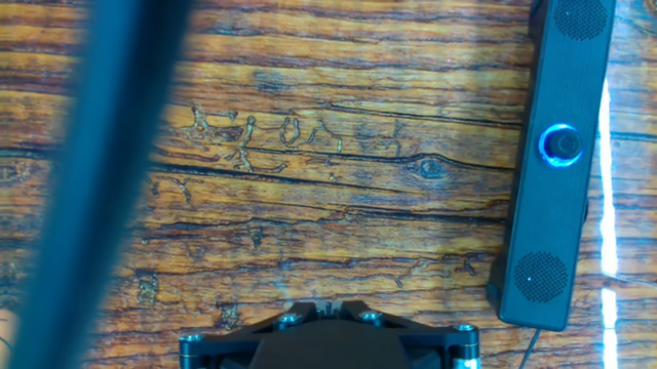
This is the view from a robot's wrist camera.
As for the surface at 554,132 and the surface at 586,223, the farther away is the surface at 586,223.
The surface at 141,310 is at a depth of 42.6 cm.
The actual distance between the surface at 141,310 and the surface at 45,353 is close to 9.2 cm.
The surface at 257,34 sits 43.8 cm from the camera.
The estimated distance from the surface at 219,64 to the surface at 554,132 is 30.6 cm.
